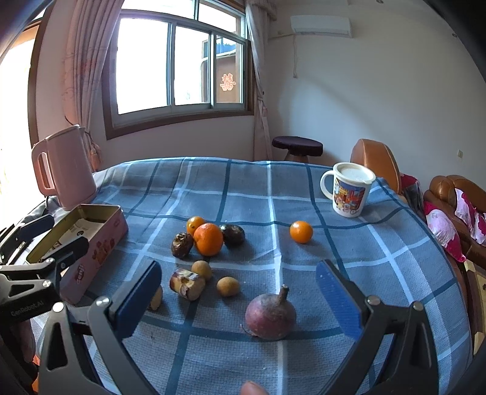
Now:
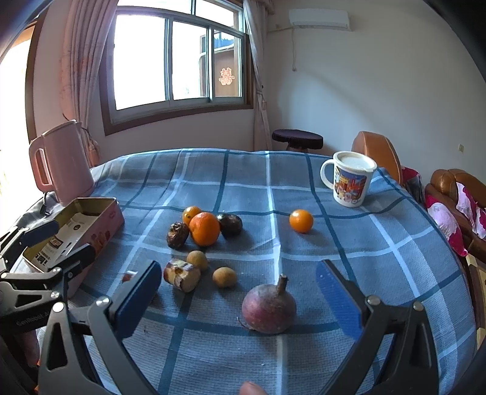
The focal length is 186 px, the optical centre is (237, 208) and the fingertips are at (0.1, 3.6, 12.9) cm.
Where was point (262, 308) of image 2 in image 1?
[265, 316]
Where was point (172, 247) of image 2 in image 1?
[176, 256]
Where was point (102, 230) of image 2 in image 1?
[107, 238]
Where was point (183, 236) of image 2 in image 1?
[187, 246]
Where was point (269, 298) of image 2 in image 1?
[271, 307]
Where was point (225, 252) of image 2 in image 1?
[228, 262]
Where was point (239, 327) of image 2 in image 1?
[242, 333]
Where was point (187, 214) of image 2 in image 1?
[192, 225]
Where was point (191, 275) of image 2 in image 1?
[196, 285]
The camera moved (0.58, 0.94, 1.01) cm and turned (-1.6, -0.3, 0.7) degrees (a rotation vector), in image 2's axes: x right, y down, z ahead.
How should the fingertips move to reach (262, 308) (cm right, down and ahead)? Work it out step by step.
Same point in image 1: (265, 316)
Lens distortion: too large to triangulate
Estimated depth ~ 14.0 cm
Right of the camera ~ 2.1 cm
Down from the camera ~ 8.5 cm
Offset = (right, down, depth) - fingertips = (2.1, 8.5, 14.0) - (0.1, 3.6, 12.9) = (2.0, 4.9, 1.1) cm
Between the fingers? no
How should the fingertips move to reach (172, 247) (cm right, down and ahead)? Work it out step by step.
Same point in image 1: (176, 256)
Lens distortion: small
Corrected for the turn = (176, 256) rotated by (1.6, 0.3, -0.7) degrees = (178, 251)
Disparity in x = 178 - 172 = 6 px, too small to triangulate
Estimated depth ~ 25.1 cm
Right of the camera ~ -9.3 cm
Down from the camera ~ 5.6 cm
Offset = (right, down, depth) - fingertips = (-9.3, 5.6, 25.1) - (0.1, 3.6, 12.9) = (-9.4, 2.0, 12.2) cm
Between the fingers? no
